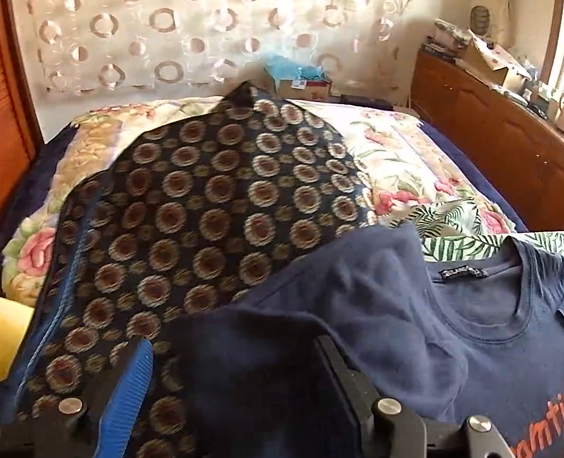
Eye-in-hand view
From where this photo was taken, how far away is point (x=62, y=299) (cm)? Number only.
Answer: 13.0
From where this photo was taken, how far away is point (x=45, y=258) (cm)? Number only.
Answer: 44.5
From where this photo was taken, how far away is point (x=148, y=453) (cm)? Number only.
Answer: 9.4
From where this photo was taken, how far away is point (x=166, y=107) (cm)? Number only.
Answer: 105.7
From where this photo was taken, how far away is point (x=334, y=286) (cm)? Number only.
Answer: 13.9
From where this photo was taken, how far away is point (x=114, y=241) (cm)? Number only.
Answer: 15.3
